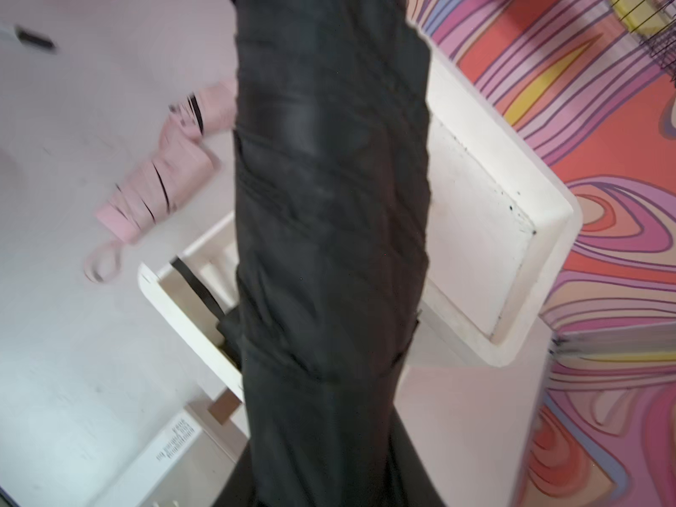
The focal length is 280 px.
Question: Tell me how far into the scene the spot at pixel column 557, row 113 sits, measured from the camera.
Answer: It's about 46.3 centimetres away.

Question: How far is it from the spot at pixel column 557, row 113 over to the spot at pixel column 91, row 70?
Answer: Around 73.9 centimetres, point to point.

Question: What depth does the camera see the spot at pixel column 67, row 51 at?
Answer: I'd say 42.6 centimetres.

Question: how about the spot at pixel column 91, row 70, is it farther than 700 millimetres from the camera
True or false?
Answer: False

